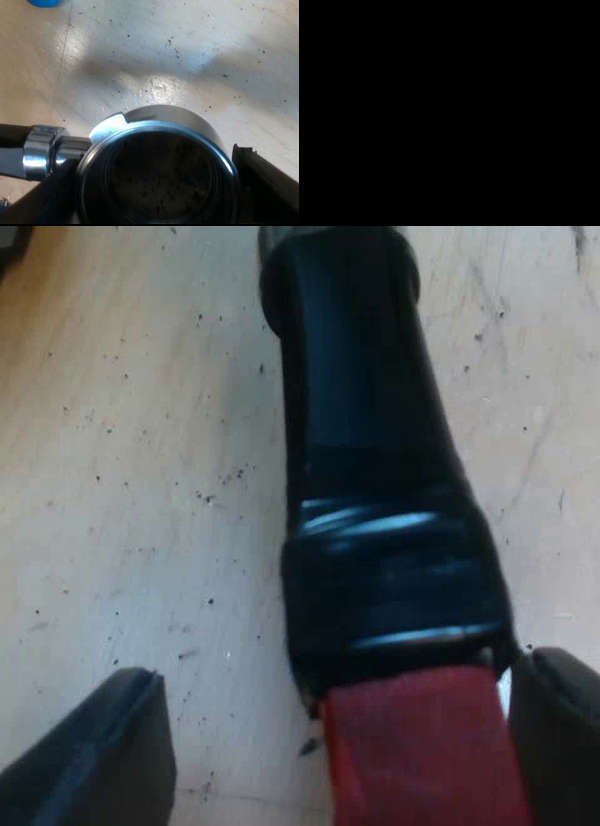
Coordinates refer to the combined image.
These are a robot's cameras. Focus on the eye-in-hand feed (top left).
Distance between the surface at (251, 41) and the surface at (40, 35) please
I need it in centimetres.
About 19.3 cm
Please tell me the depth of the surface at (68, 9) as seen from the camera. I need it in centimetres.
About 26.0 cm
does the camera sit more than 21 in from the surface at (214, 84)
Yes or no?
No
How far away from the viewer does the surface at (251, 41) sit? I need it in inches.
About 8.6 in
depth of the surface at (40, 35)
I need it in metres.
About 0.277 m
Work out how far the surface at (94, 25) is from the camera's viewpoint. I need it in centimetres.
About 25.6 cm
